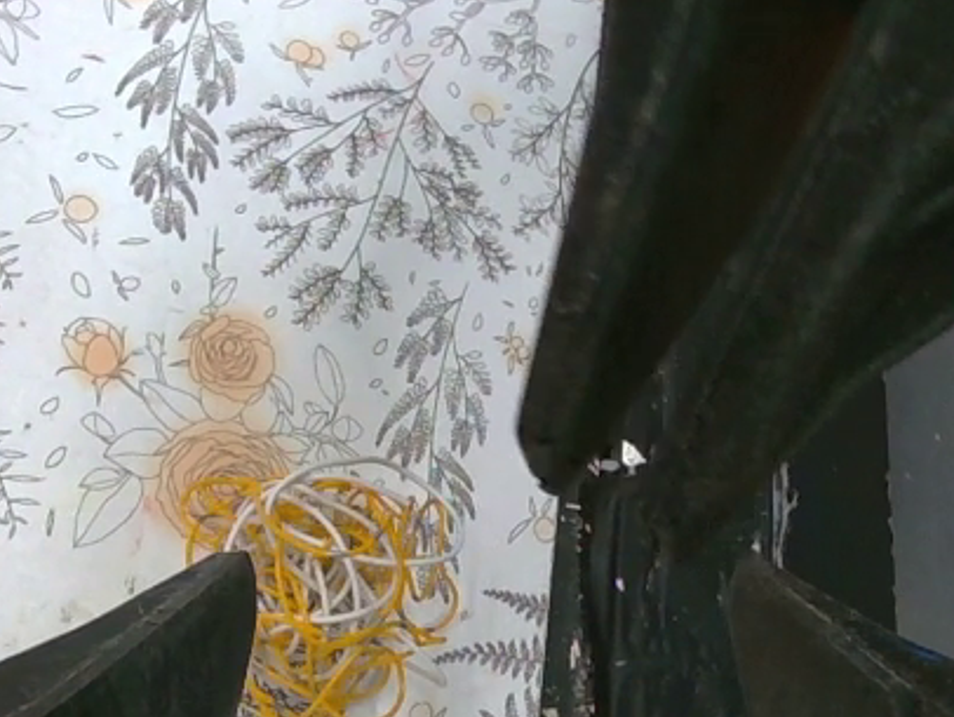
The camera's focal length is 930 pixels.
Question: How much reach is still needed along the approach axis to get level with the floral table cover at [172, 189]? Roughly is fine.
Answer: 18 cm

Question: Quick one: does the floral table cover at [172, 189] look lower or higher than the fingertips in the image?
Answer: Higher

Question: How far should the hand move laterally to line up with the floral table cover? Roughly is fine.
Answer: Left: 11 cm

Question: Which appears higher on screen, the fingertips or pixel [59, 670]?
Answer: The fingertips

